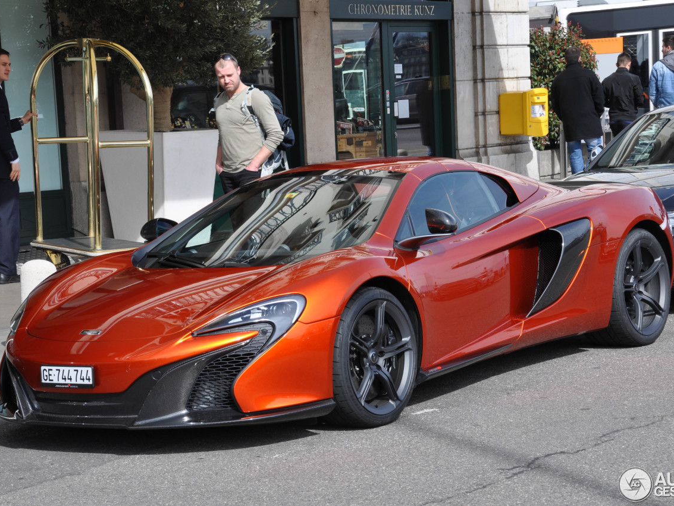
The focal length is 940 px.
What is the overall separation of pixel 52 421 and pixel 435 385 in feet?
6.76

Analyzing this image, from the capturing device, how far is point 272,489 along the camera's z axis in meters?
3.54

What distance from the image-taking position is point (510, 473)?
12.0 ft

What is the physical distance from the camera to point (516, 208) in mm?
5251

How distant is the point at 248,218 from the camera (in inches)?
200

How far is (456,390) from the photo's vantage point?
4969 mm

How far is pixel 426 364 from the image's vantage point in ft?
15.0

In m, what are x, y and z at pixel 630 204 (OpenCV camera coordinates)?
(1.78, -0.29, 5.73)

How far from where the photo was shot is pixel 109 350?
3926mm

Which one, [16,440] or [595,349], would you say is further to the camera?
[595,349]

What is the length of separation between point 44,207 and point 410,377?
7.20 m

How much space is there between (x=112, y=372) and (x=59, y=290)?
1.10 metres

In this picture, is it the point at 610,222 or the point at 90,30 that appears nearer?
the point at 610,222

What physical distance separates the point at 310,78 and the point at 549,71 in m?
6.03

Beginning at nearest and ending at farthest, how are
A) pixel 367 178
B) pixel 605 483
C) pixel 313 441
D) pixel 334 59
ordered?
pixel 605 483, pixel 313 441, pixel 367 178, pixel 334 59

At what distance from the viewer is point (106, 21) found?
9207mm

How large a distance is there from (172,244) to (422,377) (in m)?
1.61

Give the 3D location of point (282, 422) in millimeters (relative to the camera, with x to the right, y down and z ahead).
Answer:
(-253, 782, 4357)

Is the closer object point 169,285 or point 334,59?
point 169,285

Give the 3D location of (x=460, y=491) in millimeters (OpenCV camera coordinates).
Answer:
(454, 875, 3469)

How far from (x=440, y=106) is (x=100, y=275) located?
34.9 feet

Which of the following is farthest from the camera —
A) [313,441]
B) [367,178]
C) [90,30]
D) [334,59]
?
[334,59]

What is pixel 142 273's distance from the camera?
4801 millimetres
